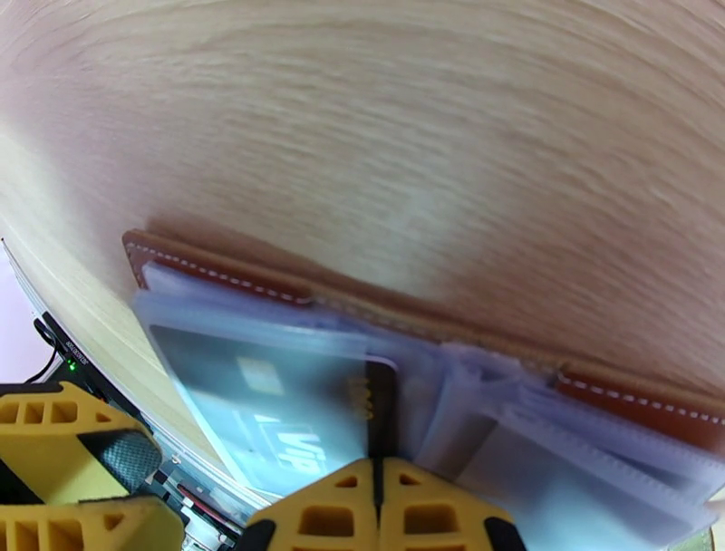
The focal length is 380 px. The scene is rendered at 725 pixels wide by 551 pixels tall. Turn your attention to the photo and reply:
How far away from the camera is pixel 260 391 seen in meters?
0.081

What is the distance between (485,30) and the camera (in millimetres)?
32

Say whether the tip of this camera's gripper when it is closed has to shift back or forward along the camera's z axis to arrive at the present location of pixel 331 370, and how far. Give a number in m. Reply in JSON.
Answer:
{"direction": "back", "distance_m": 0.020}

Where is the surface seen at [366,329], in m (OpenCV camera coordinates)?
(-0.001, 0.008, 0.065)

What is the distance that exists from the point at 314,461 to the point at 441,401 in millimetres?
50

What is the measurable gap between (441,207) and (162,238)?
6.8 centimetres

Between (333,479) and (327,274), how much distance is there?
4.7 centimetres

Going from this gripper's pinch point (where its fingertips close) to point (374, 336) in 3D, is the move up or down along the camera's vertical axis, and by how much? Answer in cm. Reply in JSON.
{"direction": "up", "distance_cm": 4.0}

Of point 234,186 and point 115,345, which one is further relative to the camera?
point 115,345

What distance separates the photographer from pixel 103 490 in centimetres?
8.1

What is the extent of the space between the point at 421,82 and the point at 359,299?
3.7 centimetres

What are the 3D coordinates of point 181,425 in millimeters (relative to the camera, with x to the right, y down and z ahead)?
(-116, 85, 196)

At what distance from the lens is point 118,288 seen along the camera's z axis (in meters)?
0.117

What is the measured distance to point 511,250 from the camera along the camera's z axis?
0.155 feet

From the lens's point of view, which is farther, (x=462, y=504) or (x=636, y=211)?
(x=462, y=504)

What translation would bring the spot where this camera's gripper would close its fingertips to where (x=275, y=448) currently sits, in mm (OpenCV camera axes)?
(-30, -3, 7)

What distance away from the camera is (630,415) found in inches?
2.00

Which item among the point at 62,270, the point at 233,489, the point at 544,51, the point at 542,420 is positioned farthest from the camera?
the point at 233,489

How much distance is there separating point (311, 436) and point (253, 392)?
18 millimetres

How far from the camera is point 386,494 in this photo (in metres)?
0.072

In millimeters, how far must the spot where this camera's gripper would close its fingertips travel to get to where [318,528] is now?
24

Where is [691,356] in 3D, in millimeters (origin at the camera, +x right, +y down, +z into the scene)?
(49, 11, 42)

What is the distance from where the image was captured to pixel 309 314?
0.068 m

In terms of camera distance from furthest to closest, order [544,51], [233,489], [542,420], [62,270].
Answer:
[233,489], [62,270], [542,420], [544,51]

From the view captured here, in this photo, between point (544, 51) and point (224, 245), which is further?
point (224, 245)

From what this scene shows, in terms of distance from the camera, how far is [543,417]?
57 millimetres

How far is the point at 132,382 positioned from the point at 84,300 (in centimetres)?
7.1
